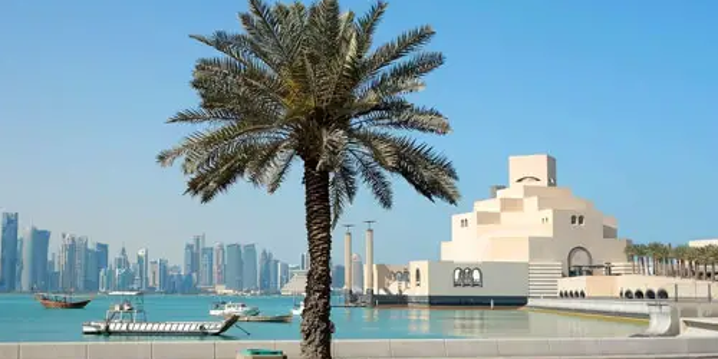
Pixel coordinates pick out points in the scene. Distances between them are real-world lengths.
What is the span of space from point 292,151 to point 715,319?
1260 inches

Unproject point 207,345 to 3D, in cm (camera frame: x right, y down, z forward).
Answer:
(-417, 456, 2596)

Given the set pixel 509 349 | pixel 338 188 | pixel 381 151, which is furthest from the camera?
pixel 509 349

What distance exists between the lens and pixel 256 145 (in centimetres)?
2182

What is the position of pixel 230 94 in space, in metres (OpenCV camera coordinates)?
(-2.95, -1.96, 21.58)

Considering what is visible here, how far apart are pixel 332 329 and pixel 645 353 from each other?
12.8 meters

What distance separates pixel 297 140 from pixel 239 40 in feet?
9.18

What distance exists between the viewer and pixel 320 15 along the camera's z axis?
20957 millimetres

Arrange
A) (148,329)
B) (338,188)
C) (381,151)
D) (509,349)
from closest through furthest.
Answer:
(381,151)
(338,188)
(509,349)
(148,329)

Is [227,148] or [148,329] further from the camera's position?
[148,329]

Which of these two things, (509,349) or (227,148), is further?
(509,349)

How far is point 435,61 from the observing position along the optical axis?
72.7 ft

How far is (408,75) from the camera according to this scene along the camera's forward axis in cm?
2214

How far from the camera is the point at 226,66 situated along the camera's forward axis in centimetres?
2190

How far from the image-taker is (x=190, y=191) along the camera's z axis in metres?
22.2

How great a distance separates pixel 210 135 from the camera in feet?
69.6

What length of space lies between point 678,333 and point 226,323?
3741 cm

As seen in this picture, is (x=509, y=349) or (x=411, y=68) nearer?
(x=411, y=68)

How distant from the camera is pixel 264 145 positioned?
21815mm

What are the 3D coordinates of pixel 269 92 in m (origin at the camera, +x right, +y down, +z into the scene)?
(-2.06, -2.00, 21.67)

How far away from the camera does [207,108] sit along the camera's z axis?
2187cm

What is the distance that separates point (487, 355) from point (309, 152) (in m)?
10.5

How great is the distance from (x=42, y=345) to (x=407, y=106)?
11.6 metres
